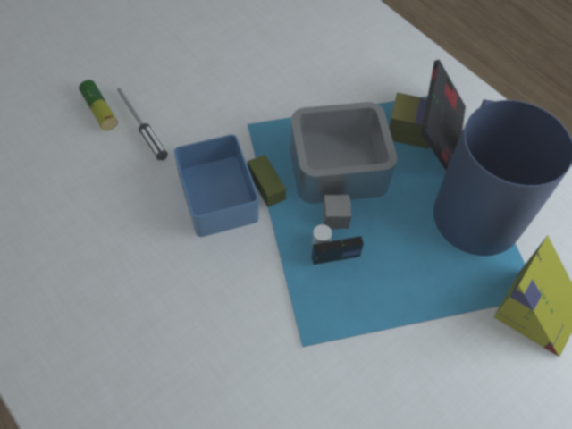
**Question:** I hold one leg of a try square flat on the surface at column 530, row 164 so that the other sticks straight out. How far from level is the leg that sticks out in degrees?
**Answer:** 1 degree

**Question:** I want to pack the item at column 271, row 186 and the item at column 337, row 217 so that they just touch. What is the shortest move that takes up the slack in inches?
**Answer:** 1.7 inches

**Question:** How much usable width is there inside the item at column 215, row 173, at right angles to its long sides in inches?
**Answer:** 2.7 inches

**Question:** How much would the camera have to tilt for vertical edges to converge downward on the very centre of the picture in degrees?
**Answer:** 31 degrees

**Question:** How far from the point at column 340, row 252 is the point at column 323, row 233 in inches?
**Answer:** 1.0 inches

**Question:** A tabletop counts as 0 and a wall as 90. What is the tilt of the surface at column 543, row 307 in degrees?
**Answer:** 47 degrees

